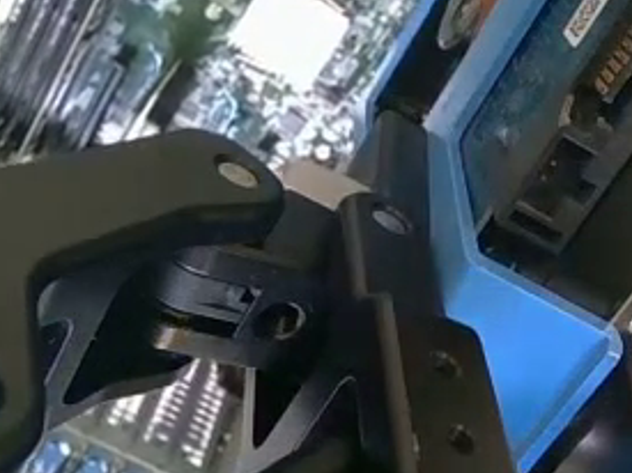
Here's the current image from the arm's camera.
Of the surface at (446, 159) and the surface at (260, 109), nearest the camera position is the surface at (446, 159).
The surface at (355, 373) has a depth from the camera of 3.6 inches.
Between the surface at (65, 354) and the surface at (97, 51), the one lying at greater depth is the surface at (97, 51).
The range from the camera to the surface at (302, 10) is 17.5 inches.
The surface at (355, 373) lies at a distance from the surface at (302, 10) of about 14.7 inches.
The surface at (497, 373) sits 4.7 inches from the camera.
